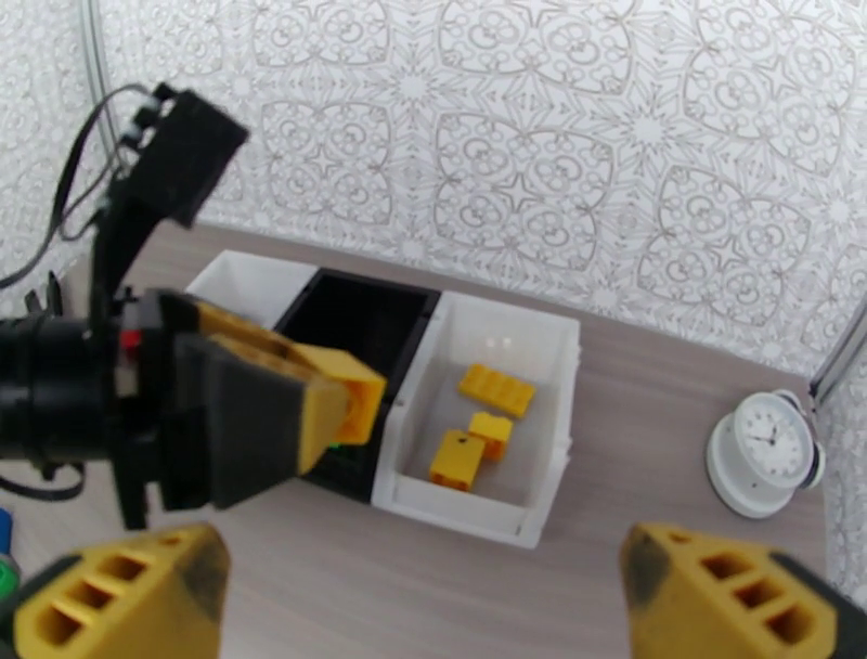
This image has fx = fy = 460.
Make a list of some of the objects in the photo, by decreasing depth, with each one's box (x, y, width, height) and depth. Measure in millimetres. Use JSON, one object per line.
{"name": "black plastic bin", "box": [275, 269, 165, 233], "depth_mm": 422}
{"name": "white plastic bin", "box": [187, 251, 393, 296], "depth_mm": 332}
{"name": "white alarm clock", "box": [706, 390, 119, 128], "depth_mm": 299}

